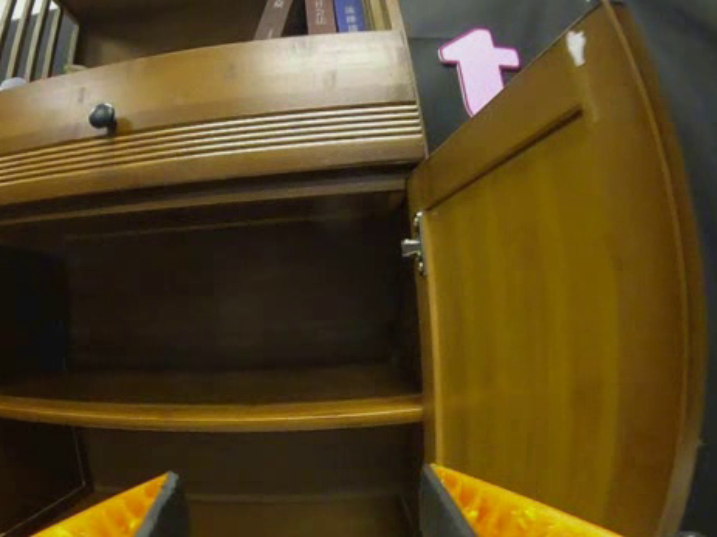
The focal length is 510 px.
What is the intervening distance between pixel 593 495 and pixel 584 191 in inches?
5.62

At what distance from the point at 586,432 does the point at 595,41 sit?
17.5 centimetres

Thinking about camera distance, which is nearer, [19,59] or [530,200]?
[530,200]

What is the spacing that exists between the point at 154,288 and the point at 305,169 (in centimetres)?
52.6

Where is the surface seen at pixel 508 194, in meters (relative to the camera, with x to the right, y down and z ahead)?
(0.081, -0.044, 0.253)

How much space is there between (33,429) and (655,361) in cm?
79.0

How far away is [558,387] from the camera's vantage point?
213 mm

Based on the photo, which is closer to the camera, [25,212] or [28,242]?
[25,212]

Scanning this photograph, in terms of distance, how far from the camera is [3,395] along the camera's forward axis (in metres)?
0.468

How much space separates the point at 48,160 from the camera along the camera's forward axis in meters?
0.393

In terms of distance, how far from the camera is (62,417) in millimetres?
423

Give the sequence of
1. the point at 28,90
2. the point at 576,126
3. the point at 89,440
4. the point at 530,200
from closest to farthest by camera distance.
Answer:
the point at 576,126
the point at 530,200
the point at 28,90
the point at 89,440

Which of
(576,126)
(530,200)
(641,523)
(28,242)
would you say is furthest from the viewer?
(28,242)

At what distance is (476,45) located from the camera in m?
1.042

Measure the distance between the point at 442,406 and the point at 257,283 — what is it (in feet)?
1.642

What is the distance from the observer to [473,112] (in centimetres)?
101.3

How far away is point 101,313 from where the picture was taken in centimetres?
79.3

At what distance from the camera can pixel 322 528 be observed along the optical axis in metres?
0.747

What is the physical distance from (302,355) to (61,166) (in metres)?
0.549

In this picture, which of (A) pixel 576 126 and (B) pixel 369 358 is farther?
(B) pixel 369 358

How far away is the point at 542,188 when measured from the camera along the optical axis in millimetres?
215

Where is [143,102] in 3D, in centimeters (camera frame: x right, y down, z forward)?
(-19.7, -17.5, 40.4)

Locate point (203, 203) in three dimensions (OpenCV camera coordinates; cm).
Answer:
(-13.5, -6.4, 41.4)
